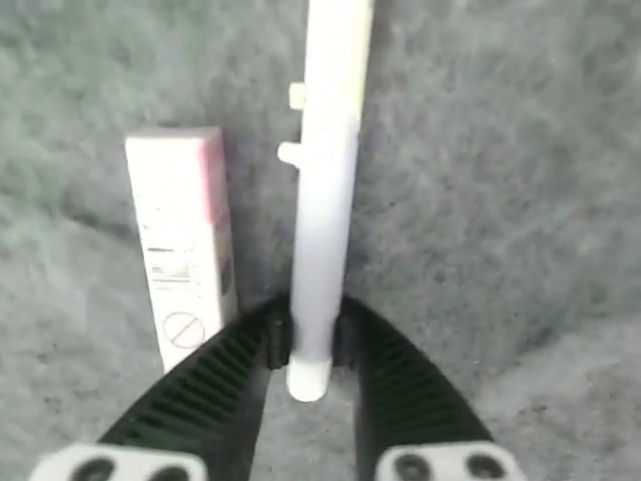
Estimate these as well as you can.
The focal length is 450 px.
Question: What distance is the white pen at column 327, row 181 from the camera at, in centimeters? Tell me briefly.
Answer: About 9.5 centimeters from the camera.

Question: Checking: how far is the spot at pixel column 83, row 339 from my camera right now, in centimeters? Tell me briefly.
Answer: About 12.3 centimeters.

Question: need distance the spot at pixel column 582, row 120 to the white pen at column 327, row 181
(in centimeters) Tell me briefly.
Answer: 5.8 centimeters

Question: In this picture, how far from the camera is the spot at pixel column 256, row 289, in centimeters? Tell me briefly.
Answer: Roughly 11.7 centimeters.

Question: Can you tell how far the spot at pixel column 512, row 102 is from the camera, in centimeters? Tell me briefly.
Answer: About 9.9 centimeters.

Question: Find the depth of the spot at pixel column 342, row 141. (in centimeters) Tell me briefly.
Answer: 9.2 centimeters or so.

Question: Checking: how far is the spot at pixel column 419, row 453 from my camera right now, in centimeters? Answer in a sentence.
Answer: The depth is 7.4 centimeters.

